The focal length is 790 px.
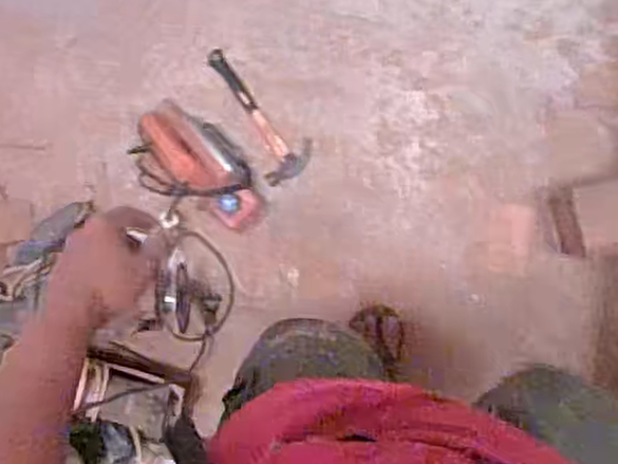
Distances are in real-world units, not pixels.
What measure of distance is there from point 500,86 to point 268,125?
1.422ft

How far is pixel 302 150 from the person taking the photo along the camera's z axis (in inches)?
58.86

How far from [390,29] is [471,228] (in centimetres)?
40.8

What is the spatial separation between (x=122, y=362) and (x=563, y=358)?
0.765m

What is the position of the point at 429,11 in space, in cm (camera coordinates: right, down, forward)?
(22.5, -41.7, 150.6)

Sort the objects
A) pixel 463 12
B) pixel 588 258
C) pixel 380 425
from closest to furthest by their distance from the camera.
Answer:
1. pixel 380 425
2. pixel 588 258
3. pixel 463 12

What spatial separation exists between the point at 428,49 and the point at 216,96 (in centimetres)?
41.4

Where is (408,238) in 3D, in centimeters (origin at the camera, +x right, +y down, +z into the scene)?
(18.2, 1.1, 148.9)

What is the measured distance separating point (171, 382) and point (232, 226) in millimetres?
304

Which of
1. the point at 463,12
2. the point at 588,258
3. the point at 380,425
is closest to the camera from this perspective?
the point at 380,425

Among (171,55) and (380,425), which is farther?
(171,55)

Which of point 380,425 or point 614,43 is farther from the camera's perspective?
point 614,43

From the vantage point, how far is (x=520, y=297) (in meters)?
1.456

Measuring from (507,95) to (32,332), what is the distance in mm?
1001

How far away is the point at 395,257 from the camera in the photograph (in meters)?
1.487

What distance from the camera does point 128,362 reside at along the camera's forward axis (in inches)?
54.17

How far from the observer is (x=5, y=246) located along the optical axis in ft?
4.811

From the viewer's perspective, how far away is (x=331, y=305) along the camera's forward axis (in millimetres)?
1479

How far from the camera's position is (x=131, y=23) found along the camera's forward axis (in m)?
1.551

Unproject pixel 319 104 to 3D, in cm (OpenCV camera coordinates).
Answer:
(1.8, -24.3, 150.1)

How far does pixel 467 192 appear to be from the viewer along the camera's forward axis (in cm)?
149.2

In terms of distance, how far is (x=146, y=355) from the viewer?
4.572 ft

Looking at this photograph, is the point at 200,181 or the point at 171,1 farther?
the point at 171,1
